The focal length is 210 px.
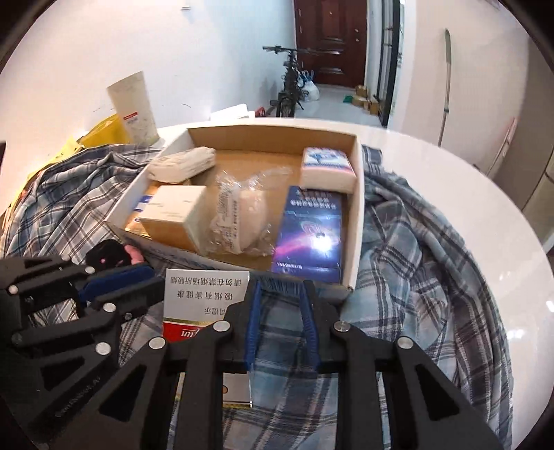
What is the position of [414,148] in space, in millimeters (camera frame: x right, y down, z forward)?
(248, -148, 301)

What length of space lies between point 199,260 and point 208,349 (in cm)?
9.0

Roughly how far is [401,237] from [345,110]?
273.5 cm

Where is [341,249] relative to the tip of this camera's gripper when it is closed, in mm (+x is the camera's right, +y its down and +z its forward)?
(47, -23, 23)

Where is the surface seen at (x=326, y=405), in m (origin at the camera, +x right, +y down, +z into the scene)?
(0.030, 0.105, 0.093)

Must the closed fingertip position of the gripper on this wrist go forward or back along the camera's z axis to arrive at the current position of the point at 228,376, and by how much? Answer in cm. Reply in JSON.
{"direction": "back", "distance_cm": 3.3}

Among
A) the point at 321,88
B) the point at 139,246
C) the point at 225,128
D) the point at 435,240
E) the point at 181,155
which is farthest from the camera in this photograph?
the point at 321,88

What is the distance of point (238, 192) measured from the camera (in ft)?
0.464

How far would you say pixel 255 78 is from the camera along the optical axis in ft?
5.523

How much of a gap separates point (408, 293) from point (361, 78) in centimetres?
400.1

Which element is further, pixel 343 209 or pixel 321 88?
pixel 321 88

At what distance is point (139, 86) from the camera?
0.888 feet

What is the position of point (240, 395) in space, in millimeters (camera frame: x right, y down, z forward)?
(-19, 90, 90)

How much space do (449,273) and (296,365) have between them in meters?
0.143

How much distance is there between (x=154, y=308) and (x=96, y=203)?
0.228 metres

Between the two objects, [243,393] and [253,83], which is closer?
[243,393]

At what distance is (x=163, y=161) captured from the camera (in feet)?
0.693

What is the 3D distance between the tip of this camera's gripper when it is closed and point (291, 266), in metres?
0.023

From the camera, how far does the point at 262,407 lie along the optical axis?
10.4 centimetres

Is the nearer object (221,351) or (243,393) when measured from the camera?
(221,351)

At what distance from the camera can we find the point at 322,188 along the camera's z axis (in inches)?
7.36

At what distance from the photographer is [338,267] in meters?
0.144

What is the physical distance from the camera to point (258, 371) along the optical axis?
12.2 centimetres

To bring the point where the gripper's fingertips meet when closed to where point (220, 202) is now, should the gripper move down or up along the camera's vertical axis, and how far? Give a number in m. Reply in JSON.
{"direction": "up", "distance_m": 0.057}

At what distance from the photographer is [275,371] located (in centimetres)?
12.2

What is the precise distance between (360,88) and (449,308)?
3.302m

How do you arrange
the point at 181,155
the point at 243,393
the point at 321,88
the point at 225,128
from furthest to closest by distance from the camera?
the point at 321,88 → the point at 225,128 → the point at 181,155 → the point at 243,393
